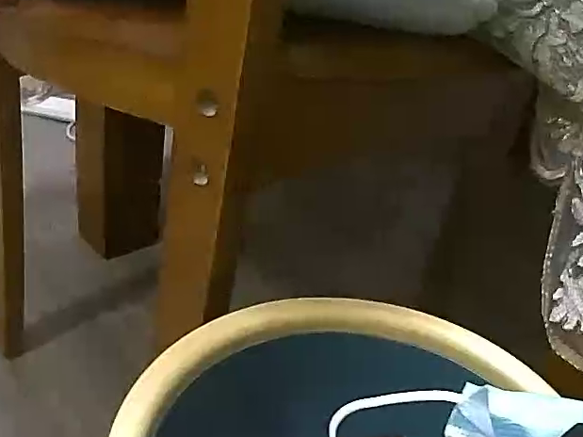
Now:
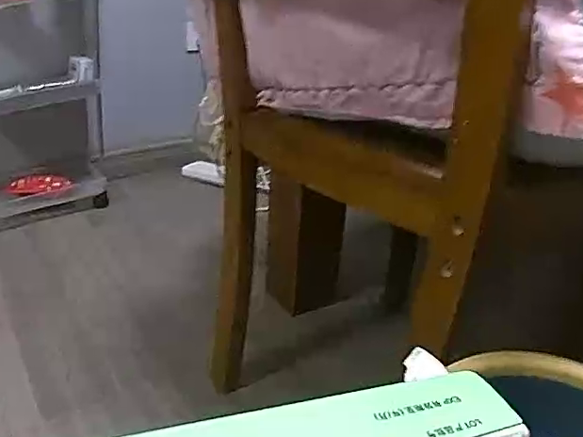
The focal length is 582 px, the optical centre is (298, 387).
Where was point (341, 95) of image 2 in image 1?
out of view
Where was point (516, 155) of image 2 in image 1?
[309, 5]
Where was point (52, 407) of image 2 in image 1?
out of view
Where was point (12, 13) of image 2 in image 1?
out of view
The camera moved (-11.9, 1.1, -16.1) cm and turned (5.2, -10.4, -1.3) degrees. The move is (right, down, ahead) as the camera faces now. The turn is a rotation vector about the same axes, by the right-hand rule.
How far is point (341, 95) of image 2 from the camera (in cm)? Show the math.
Match in image 1: out of view, so can't triangulate
Depth ≈ 47.0 cm
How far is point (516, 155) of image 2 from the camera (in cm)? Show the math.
Match in image 1: (309, 5)
Lens distortion: too large to triangulate
Depth ≈ 44.1 cm
